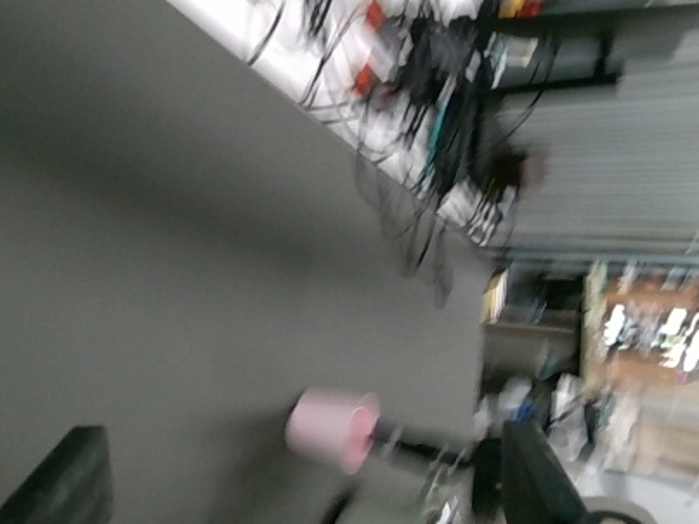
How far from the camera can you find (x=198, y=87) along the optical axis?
64.8cm

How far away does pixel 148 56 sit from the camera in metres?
0.588

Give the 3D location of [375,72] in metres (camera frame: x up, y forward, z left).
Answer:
(0.280, 0.973, -0.038)

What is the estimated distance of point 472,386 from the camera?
56.44 inches

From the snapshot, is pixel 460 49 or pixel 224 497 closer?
pixel 224 497

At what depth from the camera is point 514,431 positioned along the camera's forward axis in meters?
0.145

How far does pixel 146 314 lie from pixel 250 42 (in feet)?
1.052

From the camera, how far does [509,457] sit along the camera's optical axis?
0.477ft

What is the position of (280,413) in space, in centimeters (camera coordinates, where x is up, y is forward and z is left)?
(-17.6, 79.8, 8.1)

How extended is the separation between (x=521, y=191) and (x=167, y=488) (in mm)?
939

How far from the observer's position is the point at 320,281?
864 mm

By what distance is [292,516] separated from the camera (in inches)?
32.69

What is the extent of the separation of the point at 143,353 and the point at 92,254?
4.18 inches

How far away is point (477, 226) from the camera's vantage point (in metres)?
1.396

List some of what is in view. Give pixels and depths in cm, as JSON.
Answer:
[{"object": "distant cup", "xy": [335, 427], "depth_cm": 79.1}]

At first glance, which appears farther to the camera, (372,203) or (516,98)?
(516,98)

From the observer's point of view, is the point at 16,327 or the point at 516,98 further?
the point at 516,98

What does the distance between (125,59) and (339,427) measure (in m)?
0.463
